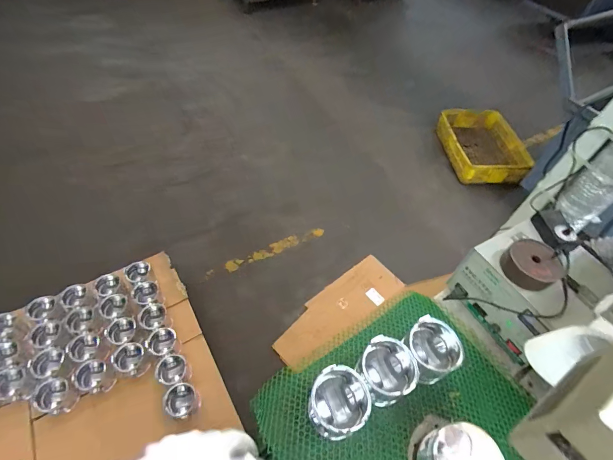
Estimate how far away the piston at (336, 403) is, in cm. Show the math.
Endpoints: (339, 365), (339, 440)
Actual span: about 12.1 cm
Span in the image = 440 - 365 = 75 px
Focal length: about 330 px
Distance = focal length * actual span / span in the image = 330 * 12.1 / 75 = 53.2 cm
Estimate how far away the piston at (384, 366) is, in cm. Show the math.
Endpoints: (371, 338), (401, 398)
Actual span: about 11.5 cm
Span in the image = sqrt((401 - 371)^2 + (398 - 338)^2) = 67 px
Distance = focal length * actual span / span in the image = 330 * 11.5 / 67 = 56.6 cm
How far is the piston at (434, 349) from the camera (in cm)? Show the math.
Endpoints: (424, 315), (445, 376)
Actual span: about 11.8 cm
Span in the image = sqrt((445 - 424)^2 + (376 - 315)^2) = 65 px
Distance = focal length * actual span / span in the image = 330 * 11.8 / 65 = 59.9 cm
